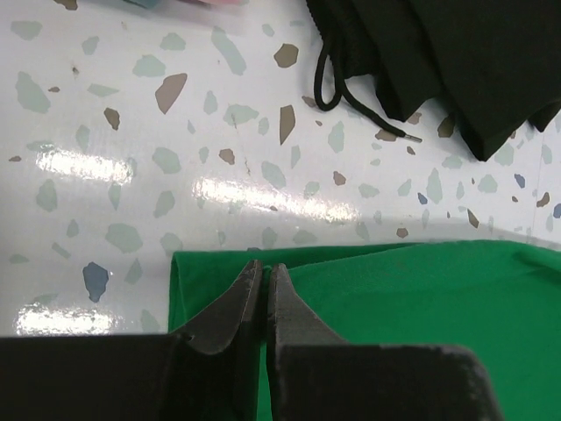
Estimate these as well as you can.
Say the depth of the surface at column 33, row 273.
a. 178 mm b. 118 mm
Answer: a
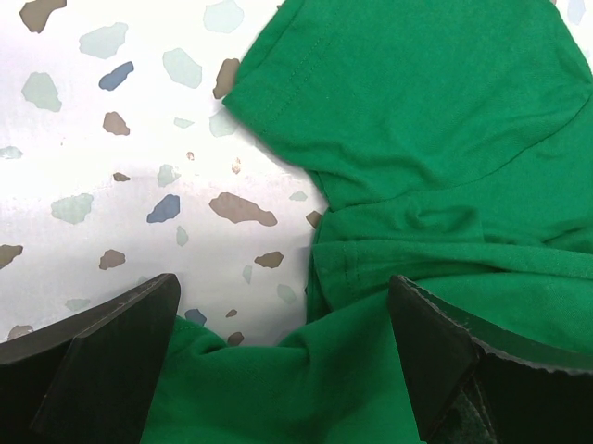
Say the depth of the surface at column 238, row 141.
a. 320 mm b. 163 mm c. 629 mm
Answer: b
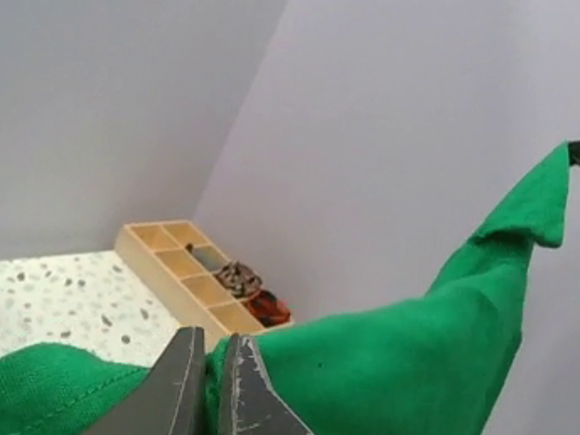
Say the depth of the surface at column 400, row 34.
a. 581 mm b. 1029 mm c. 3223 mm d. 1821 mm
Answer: b
